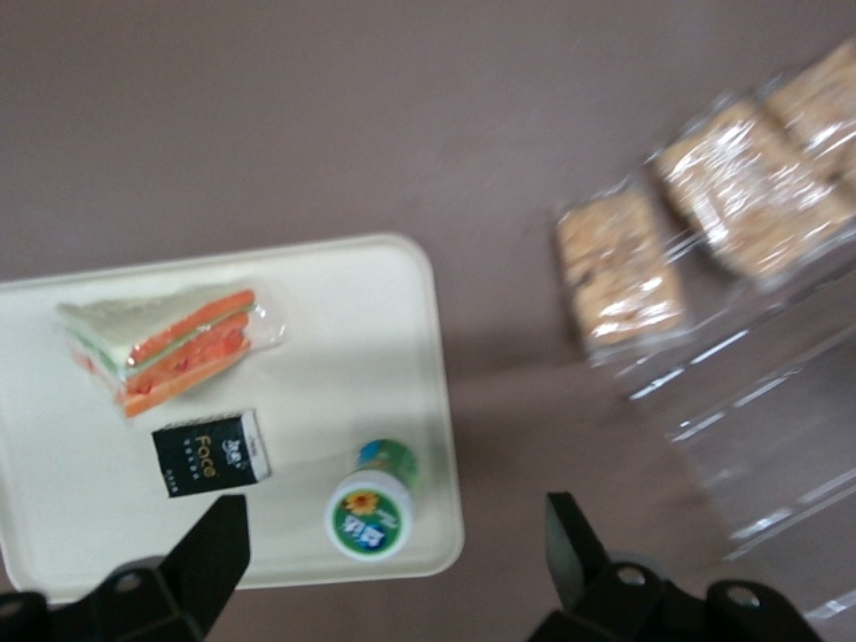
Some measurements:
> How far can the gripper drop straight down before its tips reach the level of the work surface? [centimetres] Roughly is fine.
24 cm.
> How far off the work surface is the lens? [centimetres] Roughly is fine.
39 cm.
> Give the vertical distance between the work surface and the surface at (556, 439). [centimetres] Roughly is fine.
0 cm.
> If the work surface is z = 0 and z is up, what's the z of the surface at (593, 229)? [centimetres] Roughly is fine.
3 cm.
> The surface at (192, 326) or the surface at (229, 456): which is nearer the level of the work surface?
The surface at (229, 456).
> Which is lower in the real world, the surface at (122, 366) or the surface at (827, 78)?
The surface at (827, 78).
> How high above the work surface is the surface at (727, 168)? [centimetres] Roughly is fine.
3 cm.
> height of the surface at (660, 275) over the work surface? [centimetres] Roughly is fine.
5 cm.
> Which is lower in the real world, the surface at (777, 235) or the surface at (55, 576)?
The surface at (55, 576).
